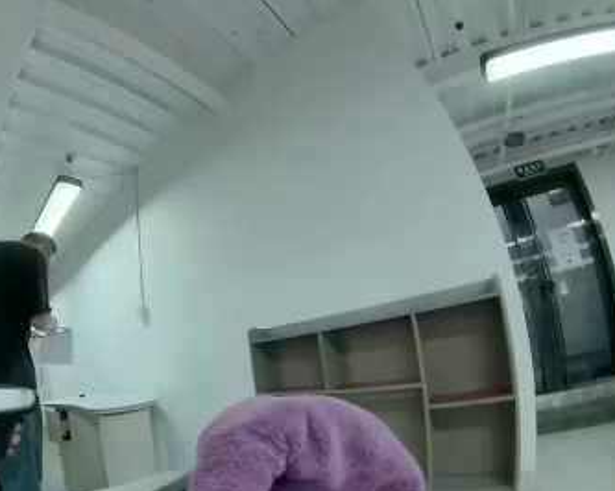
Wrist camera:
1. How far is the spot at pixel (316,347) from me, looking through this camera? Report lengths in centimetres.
Maybe 105.0 cm.
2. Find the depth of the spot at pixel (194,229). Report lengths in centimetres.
Somewhere near 153.9 cm.
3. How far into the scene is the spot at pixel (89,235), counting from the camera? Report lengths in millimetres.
About 2343 mm.
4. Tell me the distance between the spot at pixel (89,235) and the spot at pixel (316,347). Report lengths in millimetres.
Approximately 2662 mm.
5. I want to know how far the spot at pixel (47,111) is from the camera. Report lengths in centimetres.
I'd say 127.7 cm.
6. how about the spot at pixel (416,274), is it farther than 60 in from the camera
no
